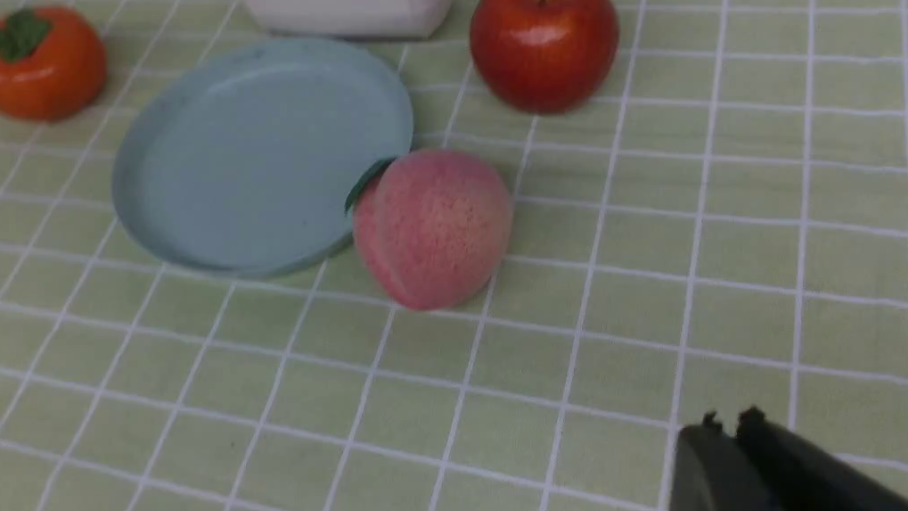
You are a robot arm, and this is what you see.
Q: If the arm slides the red apple at (546, 21) to the left in the image, does that move it toward or away from the orange-red fruit at (35, 70)?
A: Toward.
Q: Suppose a fan blew on the plate at (249, 151) from the side that faces the centre of the picture. Which way would it get pushed, left or right?
A: Left.
Q: If someone accidentally deleted half the image and the plate at (249, 151) vanished, which half went, left or right?
A: Left.
